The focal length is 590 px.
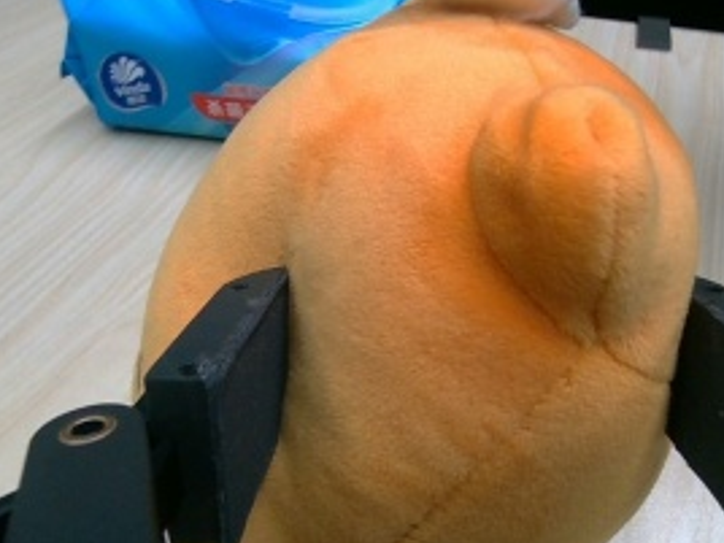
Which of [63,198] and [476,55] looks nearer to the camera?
[476,55]

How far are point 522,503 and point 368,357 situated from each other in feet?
0.093

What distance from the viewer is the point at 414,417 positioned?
0.078 meters

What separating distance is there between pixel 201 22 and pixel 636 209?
24.2 cm

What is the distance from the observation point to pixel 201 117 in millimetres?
287

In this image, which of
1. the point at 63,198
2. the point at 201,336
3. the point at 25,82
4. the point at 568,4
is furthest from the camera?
the point at 25,82

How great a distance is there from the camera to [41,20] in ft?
1.425

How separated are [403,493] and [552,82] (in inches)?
2.49

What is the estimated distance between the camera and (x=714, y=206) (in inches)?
9.60

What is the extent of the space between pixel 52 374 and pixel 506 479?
180mm

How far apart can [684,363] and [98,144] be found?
11.83 inches

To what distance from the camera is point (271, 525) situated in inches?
3.49

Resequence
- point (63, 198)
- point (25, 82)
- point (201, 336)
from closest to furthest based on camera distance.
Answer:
point (201, 336)
point (63, 198)
point (25, 82)

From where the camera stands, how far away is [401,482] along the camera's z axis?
0.078m

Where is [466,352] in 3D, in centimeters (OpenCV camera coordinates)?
(1.4, 1.1, 7.7)

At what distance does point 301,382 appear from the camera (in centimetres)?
8.7

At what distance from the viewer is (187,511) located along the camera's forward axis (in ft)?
0.229

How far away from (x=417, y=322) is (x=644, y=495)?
0.045m

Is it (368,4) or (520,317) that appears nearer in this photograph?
(520,317)

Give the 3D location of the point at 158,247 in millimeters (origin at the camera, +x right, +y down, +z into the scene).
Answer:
(-83, -10, 250)

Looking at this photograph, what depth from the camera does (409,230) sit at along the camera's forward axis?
8.1cm

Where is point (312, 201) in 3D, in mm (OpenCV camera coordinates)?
(-7, -11, 89)

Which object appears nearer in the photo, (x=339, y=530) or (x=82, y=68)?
(x=339, y=530)
